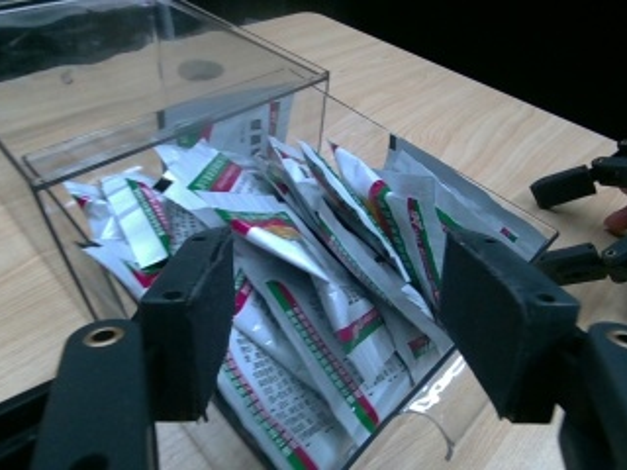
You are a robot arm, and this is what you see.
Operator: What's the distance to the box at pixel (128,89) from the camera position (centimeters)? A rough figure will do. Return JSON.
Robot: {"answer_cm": 34}
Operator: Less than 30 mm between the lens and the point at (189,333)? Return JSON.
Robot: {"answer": false}
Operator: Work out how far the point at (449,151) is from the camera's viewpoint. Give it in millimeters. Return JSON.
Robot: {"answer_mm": 393}
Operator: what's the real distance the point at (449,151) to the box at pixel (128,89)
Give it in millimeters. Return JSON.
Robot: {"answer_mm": 283}
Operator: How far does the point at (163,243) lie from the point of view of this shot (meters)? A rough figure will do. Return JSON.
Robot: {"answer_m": 0.16}
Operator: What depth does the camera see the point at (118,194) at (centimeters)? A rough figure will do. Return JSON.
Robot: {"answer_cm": 18}
